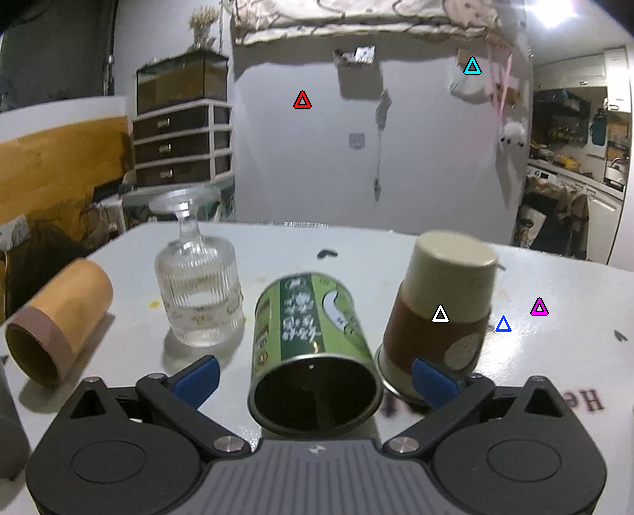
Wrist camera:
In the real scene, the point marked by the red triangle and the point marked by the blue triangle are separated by 958 mm, point to point.
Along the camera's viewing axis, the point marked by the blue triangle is 263 mm out.
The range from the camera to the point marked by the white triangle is 163 mm.
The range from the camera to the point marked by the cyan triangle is 683 mm.
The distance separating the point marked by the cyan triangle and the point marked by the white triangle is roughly 1042 mm.
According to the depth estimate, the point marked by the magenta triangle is 286 mm from the camera.
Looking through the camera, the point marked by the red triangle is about 876 mm away.
